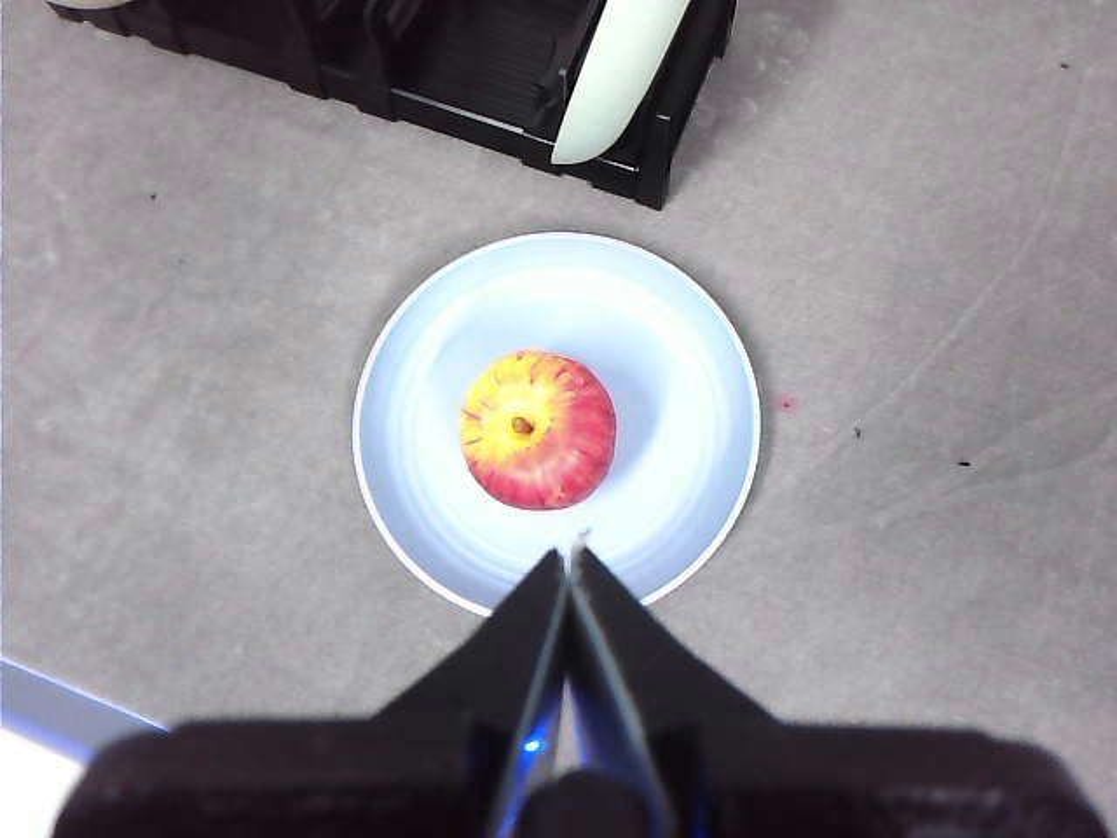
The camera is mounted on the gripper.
front-most of the apple, the plate: The apple
the apple width, estimated: 7 centimeters
